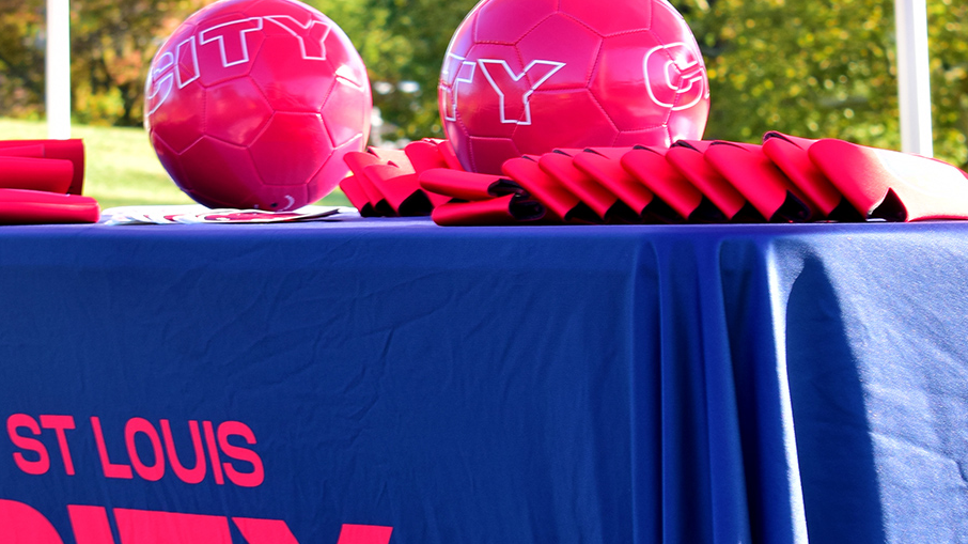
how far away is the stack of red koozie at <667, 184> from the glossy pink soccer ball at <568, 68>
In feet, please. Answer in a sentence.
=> The glossy pink soccer ball at <568, 68> and the stack of red koozie at <667, 184> sit about 1.1 feet from each other.
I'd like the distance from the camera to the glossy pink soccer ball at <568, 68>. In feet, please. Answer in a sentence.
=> Along the camera's viewing axis, the glossy pink soccer ball at <568, 68> is 5.9 feet out.
